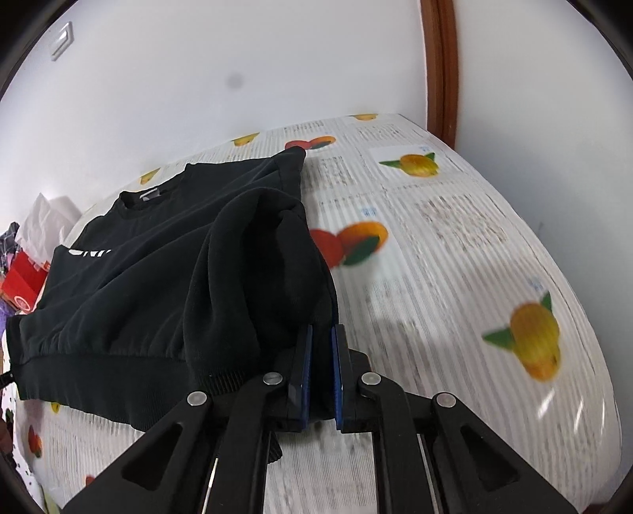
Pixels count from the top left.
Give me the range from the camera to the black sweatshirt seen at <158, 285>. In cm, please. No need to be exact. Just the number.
17
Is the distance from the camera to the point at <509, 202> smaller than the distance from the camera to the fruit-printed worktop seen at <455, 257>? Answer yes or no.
No.
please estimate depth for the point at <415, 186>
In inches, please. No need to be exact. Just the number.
9
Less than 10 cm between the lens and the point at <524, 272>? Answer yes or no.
No.
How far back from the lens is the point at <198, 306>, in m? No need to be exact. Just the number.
0.12
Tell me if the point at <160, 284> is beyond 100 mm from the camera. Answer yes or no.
Yes.
